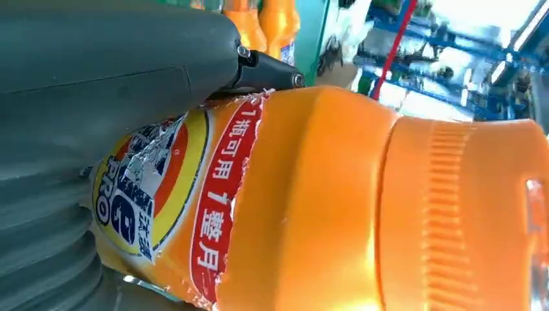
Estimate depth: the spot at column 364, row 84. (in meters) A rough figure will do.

Depth: 2.7 m.

